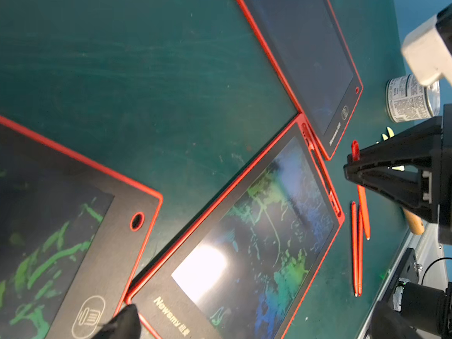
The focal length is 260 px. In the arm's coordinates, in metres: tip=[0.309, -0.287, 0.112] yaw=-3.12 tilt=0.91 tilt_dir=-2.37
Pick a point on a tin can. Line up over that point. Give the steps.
Tin can: at (408, 100)
Going straight down, the gripper lands at: (153, 255)
Gap right in the picture ≈ 0.381 m
Gap up in the picture ≈ 0.166 m
Picture right, in the arm's axes = (cos(yaw), sin(yaw)) = (cos(-3.12), sin(-3.12)) = (-1.000, -0.022)
Picture up, in the arm's axes = (-sin(yaw), cos(yaw)) = (0.022, -1.000)
Move = gap right · picture right + gap up · picture up = 0.381 · (-1.000, -0.022) + 0.166 · (0.022, -1.000) = (-0.377, -0.174) m
Goal = tip + move = (0.309, -0.287) + (-0.377, -0.174) = (-0.068, -0.461) m
Length of the move = √((-0.377)² + (-0.174)²) = 0.415 m
Lined up before moving (within 0.02 m)? 0.415 ≥ 0.02, so no
